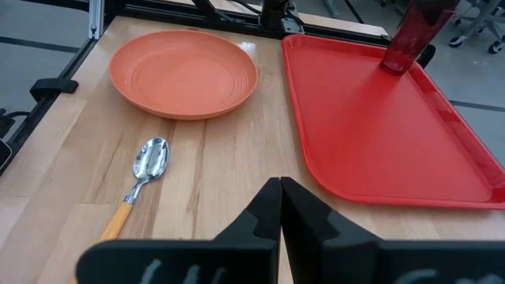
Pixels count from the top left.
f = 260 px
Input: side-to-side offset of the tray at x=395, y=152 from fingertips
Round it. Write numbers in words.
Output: right: twenty-three centimetres
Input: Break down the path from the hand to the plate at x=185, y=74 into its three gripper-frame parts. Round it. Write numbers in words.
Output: left: fourteen centimetres, up: one centimetre, forward: thirty-eight centimetres
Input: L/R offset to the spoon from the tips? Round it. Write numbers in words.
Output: left: fourteen centimetres
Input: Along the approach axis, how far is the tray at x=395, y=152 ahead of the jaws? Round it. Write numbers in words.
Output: thirty centimetres
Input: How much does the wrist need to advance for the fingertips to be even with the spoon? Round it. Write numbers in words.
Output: twenty centimetres
